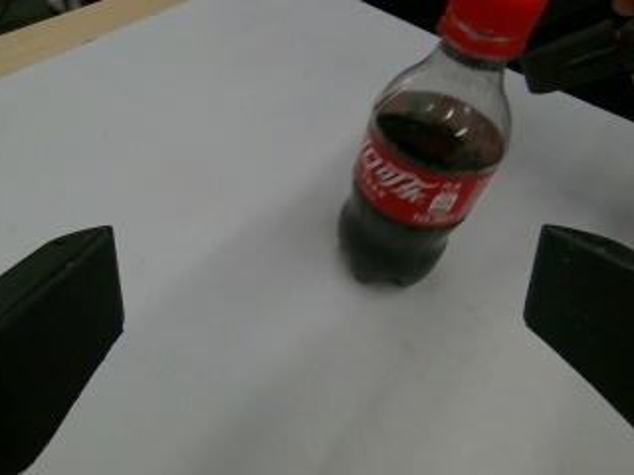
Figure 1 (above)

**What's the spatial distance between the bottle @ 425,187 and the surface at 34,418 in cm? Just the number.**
17.0

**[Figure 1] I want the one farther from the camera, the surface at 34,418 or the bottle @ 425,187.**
bottle @ 425,187

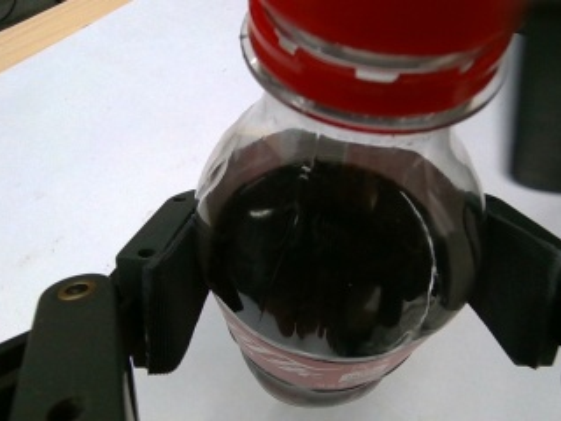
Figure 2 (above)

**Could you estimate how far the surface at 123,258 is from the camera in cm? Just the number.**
7.5

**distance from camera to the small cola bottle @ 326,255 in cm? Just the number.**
7.1

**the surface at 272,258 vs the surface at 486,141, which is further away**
surface at 486,141

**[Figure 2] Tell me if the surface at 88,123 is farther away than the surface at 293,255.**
Yes.

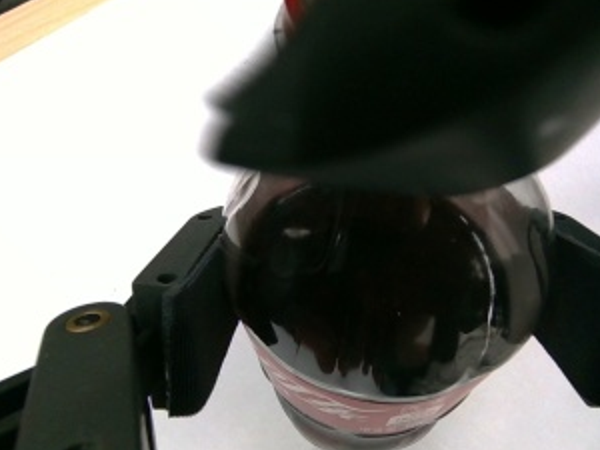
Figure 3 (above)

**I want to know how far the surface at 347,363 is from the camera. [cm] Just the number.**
7.6

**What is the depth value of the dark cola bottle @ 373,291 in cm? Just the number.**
7.3

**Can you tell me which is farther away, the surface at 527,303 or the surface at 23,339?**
surface at 23,339

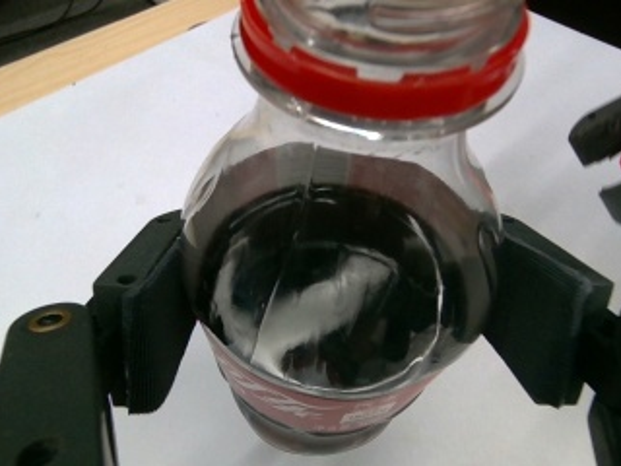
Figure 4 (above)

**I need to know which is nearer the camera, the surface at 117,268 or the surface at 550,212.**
surface at 117,268

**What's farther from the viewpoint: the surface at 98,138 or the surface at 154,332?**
surface at 98,138

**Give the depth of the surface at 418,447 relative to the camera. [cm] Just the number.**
19.9

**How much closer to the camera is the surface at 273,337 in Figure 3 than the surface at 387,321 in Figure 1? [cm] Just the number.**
16.5

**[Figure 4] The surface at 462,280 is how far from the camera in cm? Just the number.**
7.9

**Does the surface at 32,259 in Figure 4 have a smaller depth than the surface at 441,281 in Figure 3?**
No.

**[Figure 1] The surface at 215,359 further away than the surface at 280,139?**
No.

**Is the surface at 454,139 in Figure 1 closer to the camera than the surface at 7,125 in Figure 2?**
Yes.

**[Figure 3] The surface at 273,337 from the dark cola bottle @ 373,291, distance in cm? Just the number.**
2.2

